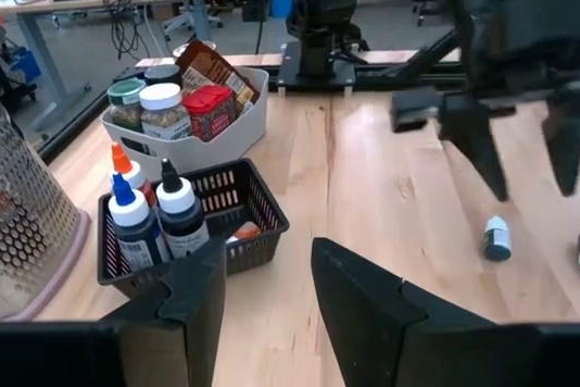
Can you tell me whether the red-lidded container at (210,102) is within 40 centimeters of the gripper's fingertips in a straight line?
(A) Yes
(B) No
=> A
Assuming the basket at (229,186) stays put, should the red-lidded container at (210,102) be carried down or up in the picture to reach it?
(A) down
(B) up
=> A
Quick one: left or right to line the gripper up with the basket at (229,186)?
(A) left
(B) right
=> A
